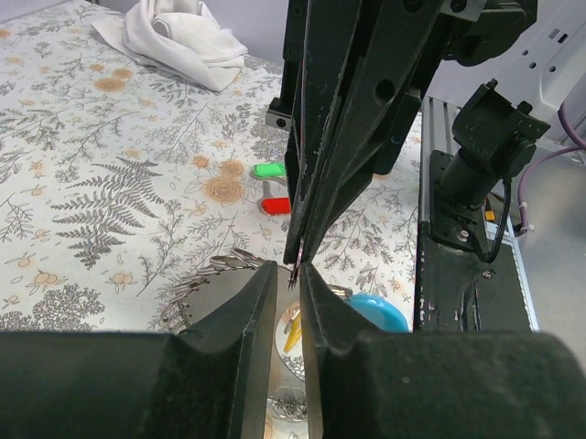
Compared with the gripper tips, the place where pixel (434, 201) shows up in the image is higher.
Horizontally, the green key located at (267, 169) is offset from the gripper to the left.
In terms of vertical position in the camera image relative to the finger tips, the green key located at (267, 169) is further up.
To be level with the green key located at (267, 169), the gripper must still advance 10 in.
